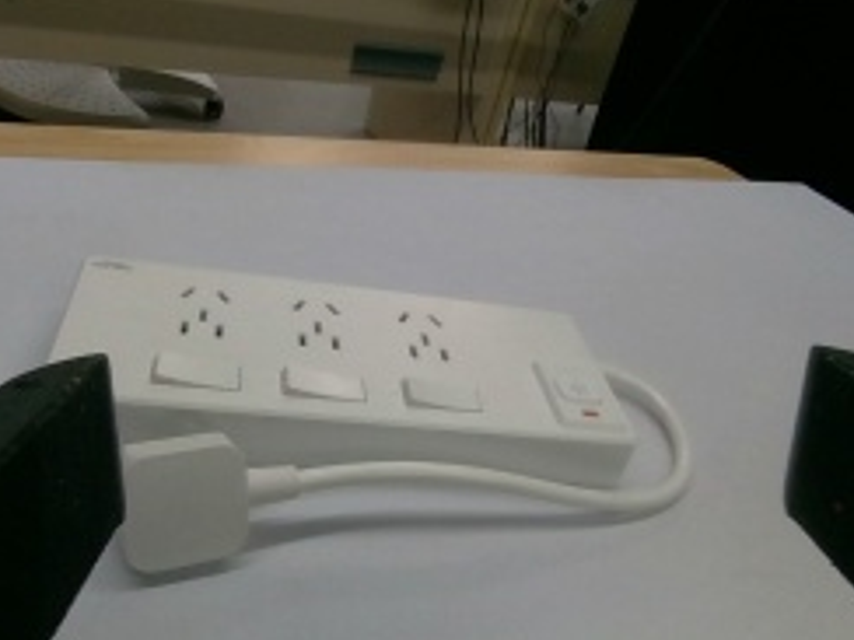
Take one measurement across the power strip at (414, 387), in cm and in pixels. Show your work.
Physical size ≈ 21.0 cm
Endpoints: (55, 346), (621, 412)
Size in pixels = √((621 - 55)² + (412 - 346)²) = 570 px
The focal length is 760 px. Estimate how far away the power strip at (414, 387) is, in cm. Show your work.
Depth = focal length × physical size / size in pixels = 760 × 21.0 / 570 = 28.0 cm
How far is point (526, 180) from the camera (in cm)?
55.1
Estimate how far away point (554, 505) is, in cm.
28.2
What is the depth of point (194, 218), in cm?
40.0
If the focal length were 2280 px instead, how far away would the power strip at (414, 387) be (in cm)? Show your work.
Depth = focal length × physical size / size in pixels = 2280 × 21.0 / 570 = 84.0 cm
